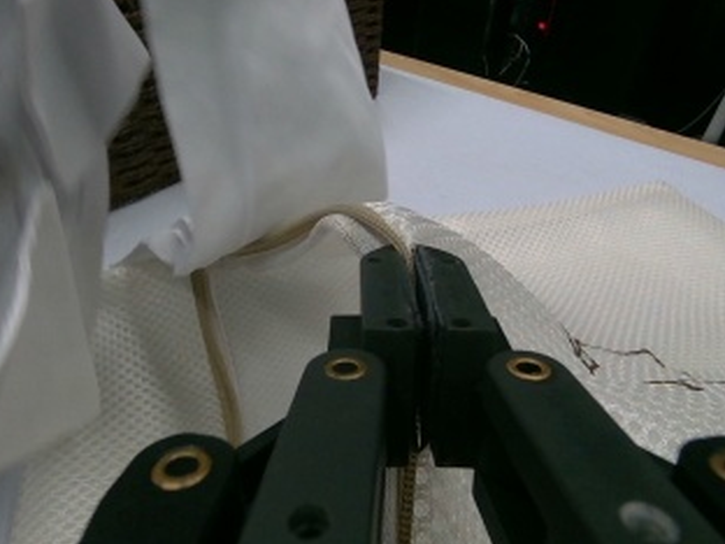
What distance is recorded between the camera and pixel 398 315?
83 millimetres

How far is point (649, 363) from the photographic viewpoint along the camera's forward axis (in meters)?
0.229

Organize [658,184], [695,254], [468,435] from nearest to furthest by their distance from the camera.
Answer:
[468,435], [695,254], [658,184]

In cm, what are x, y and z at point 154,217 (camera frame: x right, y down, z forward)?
(-13.1, -3.4, 31.7)

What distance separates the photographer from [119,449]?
17.5 cm

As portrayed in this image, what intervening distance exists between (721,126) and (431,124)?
4.477 feet

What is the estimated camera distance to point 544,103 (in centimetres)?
47.4

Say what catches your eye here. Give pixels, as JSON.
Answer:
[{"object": "tan drawstring", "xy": [212, 340]}, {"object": "garment", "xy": [256, 110]}]

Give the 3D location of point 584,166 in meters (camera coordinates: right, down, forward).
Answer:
(0.164, -0.078, 0.371)

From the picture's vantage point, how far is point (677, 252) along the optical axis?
0.285m

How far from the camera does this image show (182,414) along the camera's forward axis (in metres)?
0.190

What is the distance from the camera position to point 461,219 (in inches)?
12.27

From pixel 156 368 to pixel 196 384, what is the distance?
1.6 centimetres

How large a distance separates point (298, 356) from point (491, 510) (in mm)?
152

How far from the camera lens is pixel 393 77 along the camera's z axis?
1.623 feet

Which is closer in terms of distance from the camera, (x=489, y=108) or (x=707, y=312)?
(x=707, y=312)

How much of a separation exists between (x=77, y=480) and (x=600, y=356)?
0.216 m

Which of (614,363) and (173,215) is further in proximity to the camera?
(173,215)
